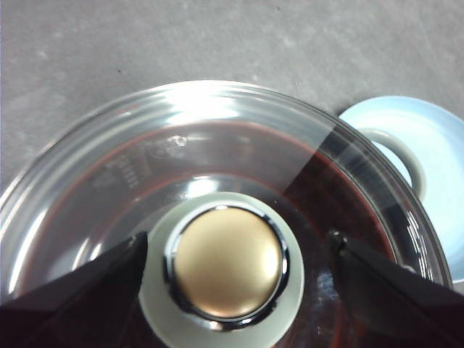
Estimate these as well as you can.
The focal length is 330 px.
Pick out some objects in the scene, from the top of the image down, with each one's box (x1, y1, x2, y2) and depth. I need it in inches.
light blue plate: [340, 96, 464, 285], 14.8 in
gray ring: [357, 128, 426, 202], 8.9 in
gray ring: [139, 192, 304, 348], 5.0 in

